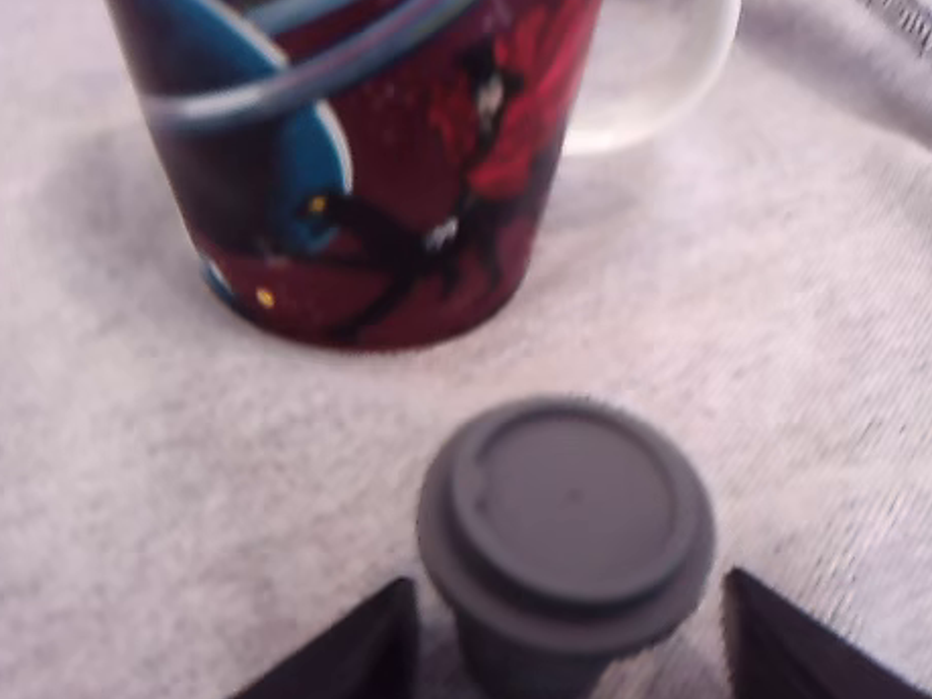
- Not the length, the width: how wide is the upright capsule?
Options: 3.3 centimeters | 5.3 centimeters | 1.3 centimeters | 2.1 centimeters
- 3.3 centimeters
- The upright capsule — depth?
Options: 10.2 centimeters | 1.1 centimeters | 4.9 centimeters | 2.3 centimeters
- 10.2 centimeters
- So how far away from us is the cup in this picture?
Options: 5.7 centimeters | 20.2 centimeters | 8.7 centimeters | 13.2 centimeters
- 13.2 centimeters
